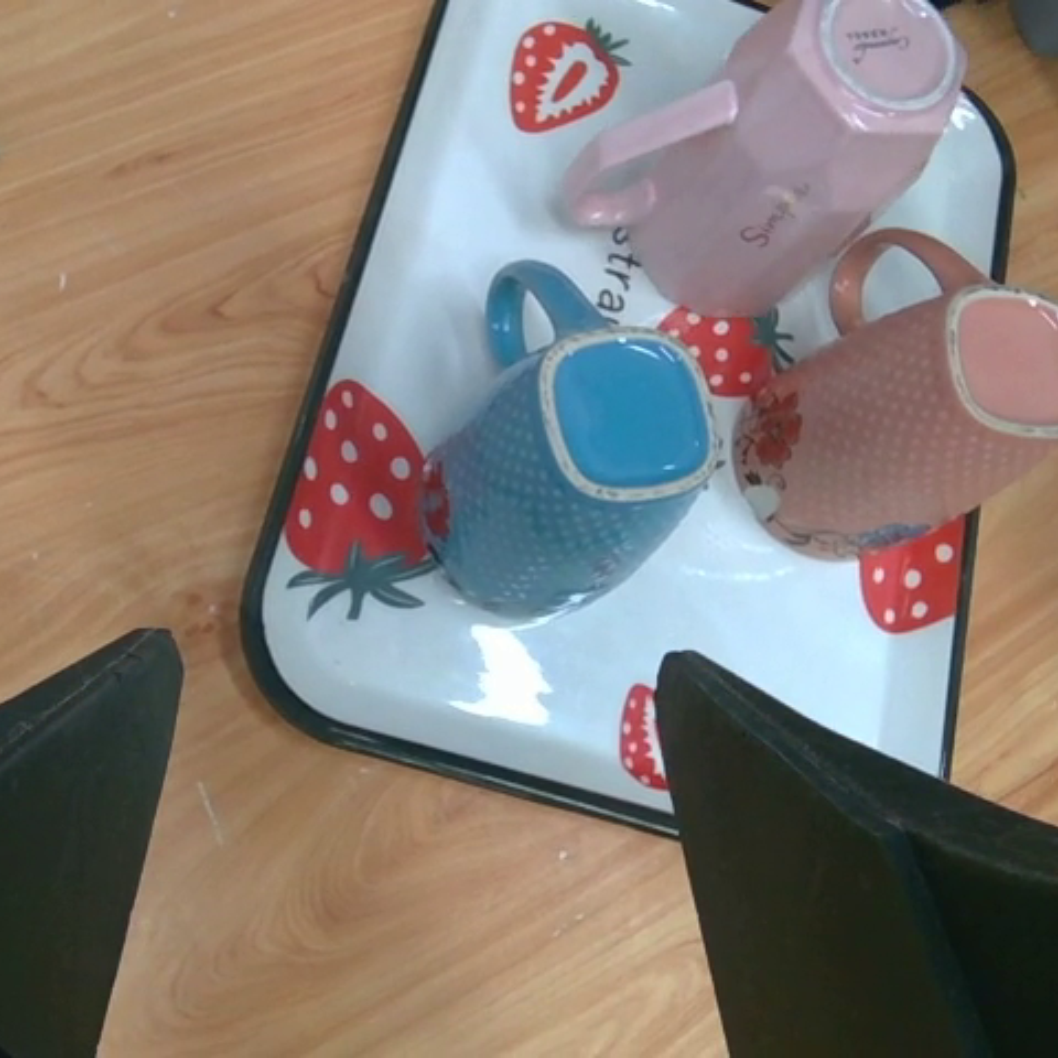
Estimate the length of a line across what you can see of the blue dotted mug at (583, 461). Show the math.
Actual size ≈ 7.0 cm
Edge pixels: (469, 420), (693, 501)
Size in pixels = sqrt((693 - 469)^2 + (501 - 420)^2) = 238 px
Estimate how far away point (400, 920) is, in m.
0.322
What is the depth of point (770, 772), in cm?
9.9
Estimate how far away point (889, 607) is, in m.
0.375
